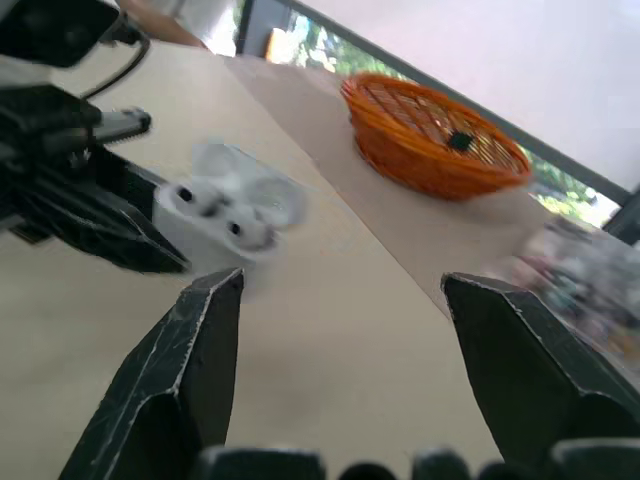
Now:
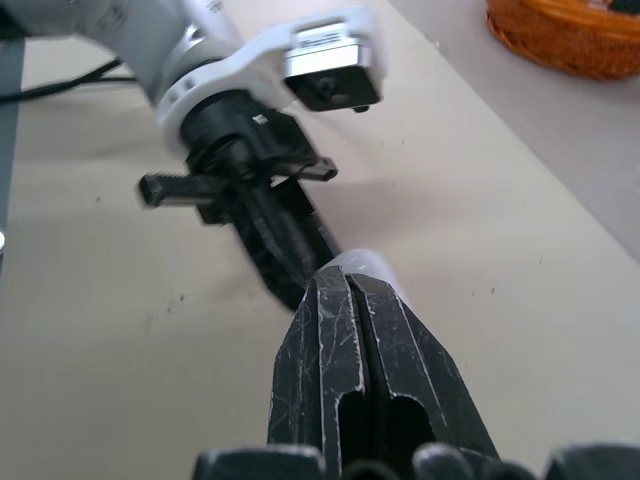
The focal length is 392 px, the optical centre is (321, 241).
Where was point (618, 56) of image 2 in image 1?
[455, 183]
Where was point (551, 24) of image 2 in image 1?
[404, 153]
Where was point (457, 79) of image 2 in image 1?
[330, 191]
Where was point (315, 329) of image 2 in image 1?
on the gripper
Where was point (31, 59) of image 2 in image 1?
out of view
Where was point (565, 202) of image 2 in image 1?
[425, 306]
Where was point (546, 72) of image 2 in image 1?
[404, 190]
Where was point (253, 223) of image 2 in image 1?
moved
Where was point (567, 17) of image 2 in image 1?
[416, 149]
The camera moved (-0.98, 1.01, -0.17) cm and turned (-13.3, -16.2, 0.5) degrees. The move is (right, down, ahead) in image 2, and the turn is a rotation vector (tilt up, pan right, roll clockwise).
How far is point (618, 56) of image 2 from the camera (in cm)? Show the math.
Same point in image 1: (455, 183)
Lens distortion: small
With the camera's turn undone = (455, 183) rotated by (13.3, 16.2, -0.5) degrees = (612, 64)
Parallax in y = 64 − 56 = 8 px, too small to triangulate
Depth by eye ≈ 35.6 cm
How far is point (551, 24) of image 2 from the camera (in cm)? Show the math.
Same point in image 1: (404, 153)
Lens distortion: small
With the camera's turn undone = (404, 153) rotated by (13.3, 16.2, -0.5) degrees = (544, 31)
Parallax in x = 544 − 551 = -7 px, too small to triangulate
Depth by eye ≈ 35.6 cm
